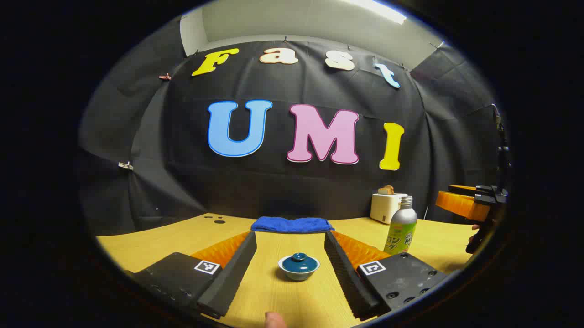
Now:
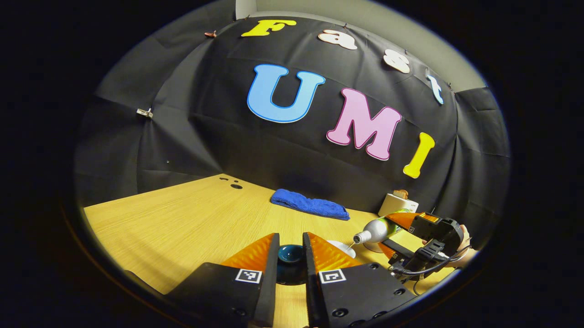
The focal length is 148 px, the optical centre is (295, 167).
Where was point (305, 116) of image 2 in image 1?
[262, 144]
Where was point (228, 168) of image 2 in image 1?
[211, 207]
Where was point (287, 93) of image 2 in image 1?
[241, 126]
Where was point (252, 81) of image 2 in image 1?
[208, 122]
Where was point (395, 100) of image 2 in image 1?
[347, 100]
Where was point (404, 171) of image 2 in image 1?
[381, 167]
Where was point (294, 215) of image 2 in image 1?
[273, 238]
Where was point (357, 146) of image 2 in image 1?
[321, 159]
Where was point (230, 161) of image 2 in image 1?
[211, 200]
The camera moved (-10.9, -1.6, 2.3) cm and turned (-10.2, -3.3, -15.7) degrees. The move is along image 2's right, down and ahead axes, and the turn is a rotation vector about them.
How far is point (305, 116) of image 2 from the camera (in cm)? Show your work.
Match in image 1: (262, 144)
Lens distortion: too large to triangulate
Estimated depth ≈ 65.9 cm
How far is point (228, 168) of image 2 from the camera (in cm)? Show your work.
Match in image 1: (211, 207)
Lens distortion: too large to triangulate
Estimated depth ≈ 74.8 cm
